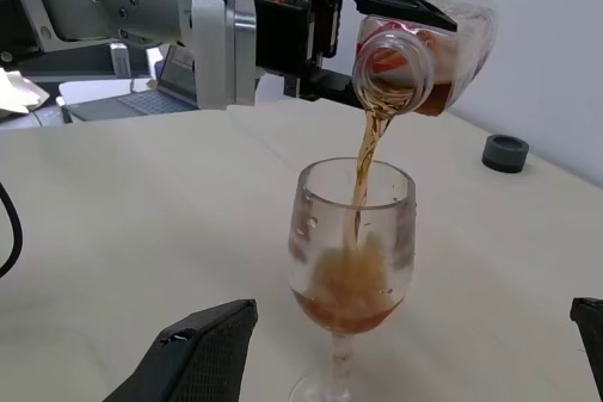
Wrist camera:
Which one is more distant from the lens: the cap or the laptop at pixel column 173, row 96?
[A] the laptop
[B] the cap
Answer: A
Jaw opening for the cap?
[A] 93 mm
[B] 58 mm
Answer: B
